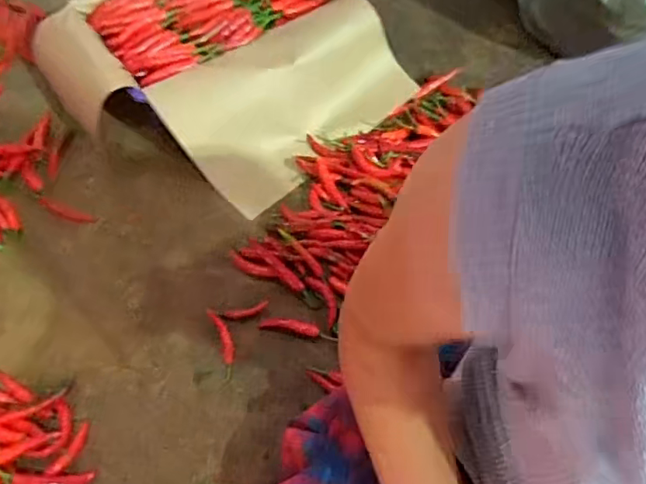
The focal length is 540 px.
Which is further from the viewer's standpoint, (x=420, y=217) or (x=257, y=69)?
(x=257, y=69)

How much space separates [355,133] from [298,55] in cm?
19.1

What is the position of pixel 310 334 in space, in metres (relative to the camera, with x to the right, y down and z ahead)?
(-0.020, 0.146, 0.848)

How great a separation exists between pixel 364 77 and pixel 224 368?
0.710 metres

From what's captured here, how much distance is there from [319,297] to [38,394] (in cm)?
44.3

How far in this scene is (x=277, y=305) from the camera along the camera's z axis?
860 mm

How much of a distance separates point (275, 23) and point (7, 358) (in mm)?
769

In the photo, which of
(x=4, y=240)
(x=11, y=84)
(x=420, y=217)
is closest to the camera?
(x=420, y=217)

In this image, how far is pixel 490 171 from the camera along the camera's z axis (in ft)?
0.652

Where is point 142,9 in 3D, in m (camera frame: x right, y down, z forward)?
(-0.369, -0.476, 1.101)

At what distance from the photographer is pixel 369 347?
0.397 m

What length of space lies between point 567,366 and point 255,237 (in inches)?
29.59

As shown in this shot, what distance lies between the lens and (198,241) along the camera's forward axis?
970mm

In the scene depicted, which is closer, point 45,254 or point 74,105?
point 45,254

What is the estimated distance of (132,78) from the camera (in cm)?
98.2

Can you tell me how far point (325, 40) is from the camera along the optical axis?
41.71 inches

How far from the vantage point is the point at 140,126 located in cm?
104.4

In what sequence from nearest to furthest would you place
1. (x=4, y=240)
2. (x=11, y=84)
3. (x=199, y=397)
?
(x=199, y=397) → (x=4, y=240) → (x=11, y=84)

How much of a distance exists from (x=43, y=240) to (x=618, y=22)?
1128mm

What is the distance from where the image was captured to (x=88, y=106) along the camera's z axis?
3.380 ft

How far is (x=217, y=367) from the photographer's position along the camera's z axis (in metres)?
0.810

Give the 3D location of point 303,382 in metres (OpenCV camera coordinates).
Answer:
(-0.030, 0.213, 0.817)
